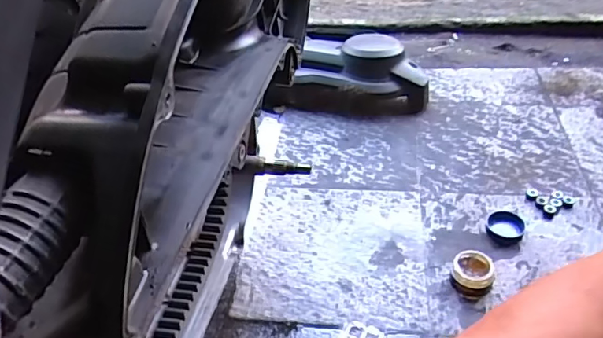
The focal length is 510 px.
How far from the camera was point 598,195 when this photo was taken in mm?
886

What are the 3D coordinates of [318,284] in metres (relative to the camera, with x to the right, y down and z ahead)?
(0.026, 0.181, 0.790)

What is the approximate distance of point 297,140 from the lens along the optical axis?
1.087 m

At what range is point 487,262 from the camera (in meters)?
0.754

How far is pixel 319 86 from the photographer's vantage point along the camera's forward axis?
1146 mm

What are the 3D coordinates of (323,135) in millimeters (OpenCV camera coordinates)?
(48, -72, 1089)

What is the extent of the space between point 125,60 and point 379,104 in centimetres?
89.6

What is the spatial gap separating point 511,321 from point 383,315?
1.539 feet

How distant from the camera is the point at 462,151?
1.012m

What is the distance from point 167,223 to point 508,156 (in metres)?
0.838

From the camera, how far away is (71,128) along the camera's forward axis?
0.249m

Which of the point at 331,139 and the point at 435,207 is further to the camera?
the point at 331,139

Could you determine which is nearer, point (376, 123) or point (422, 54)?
point (376, 123)

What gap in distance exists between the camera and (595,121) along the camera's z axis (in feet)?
3.401

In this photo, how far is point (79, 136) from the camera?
0.802ft

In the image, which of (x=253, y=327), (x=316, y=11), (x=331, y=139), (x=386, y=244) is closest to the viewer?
(x=253, y=327)

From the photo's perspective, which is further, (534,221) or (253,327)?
(534,221)

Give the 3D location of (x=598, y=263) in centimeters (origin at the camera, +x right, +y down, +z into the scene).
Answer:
(18.0, 5.8, 30.7)

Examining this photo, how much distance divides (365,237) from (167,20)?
65.2 centimetres

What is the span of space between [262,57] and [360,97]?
67.5cm

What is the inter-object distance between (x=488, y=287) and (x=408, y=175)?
28.3cm

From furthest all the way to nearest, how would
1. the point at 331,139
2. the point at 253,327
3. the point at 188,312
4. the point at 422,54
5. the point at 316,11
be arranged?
the point at 316,11 > the point at 422,54 > the point at 331,139 > the point at 253,327 > the point at 188,312

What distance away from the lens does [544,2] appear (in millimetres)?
1600
